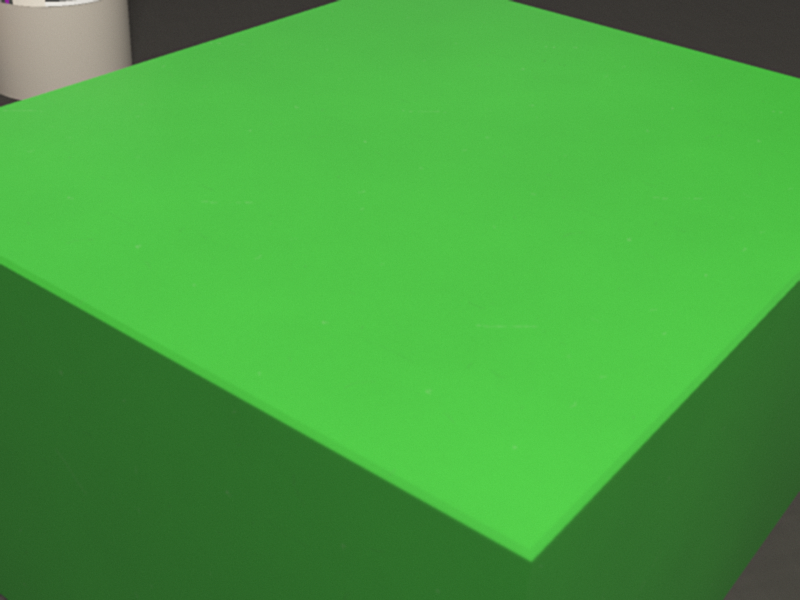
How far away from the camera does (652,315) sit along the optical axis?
170 mm

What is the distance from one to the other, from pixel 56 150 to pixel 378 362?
9.0 centimetres

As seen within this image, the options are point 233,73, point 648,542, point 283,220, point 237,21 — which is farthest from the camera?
point 237,21

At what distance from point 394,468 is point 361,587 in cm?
2.2

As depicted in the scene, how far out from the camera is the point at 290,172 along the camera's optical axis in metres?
0.206

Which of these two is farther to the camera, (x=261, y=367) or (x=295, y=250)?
(x=295, y=250)

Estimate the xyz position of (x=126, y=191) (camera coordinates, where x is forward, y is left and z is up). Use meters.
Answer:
(0.196, 0.049, 0.019)

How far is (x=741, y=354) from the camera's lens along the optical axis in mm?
170

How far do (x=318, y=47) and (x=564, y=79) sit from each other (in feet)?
0.195

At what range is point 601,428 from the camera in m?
0.146

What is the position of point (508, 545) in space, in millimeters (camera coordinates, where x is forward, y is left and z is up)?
(127, -13, -28)

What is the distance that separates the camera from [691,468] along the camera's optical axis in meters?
0.171

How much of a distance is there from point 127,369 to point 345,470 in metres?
0.042

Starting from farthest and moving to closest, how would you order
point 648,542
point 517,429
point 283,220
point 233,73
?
point 233,73 → point 283,220 → point 648,542 → point 517,429

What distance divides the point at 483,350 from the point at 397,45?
13.1 cm

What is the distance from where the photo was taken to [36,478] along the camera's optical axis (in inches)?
7.76

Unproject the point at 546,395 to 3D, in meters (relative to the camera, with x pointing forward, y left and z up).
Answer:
(0.151, -0.020, -0.013)

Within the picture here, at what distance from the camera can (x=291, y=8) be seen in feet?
1.891

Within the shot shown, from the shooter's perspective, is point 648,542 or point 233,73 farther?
point 233,73

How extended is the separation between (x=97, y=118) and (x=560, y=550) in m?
0.138

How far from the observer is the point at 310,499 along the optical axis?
14.7 cm

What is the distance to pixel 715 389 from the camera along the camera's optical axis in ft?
0.542
